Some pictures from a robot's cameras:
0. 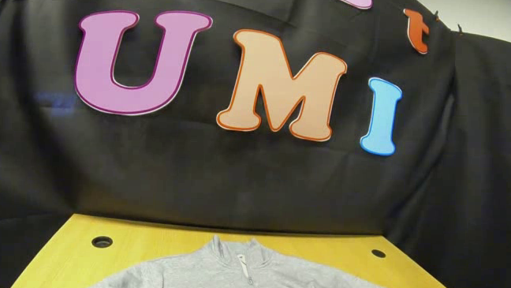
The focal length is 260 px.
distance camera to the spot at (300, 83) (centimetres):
63.8
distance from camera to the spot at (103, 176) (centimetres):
54.2
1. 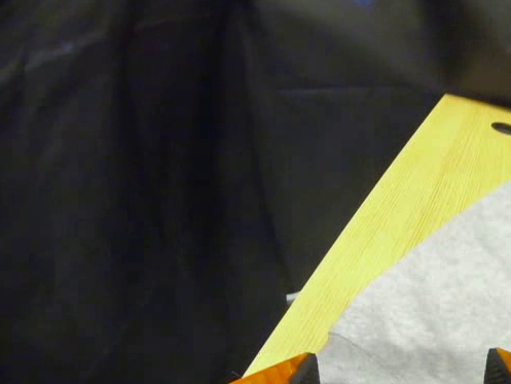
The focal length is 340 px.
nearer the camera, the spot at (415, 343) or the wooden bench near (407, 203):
spot at (415, 343)
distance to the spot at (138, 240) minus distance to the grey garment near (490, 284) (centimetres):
27.9
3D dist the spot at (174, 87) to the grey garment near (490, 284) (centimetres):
46.7
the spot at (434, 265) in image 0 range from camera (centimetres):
70.8
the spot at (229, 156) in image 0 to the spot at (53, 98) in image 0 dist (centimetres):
48.5
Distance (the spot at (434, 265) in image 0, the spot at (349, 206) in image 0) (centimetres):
51.3
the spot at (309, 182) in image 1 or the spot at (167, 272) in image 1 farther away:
spot at (309, 182) in image 1
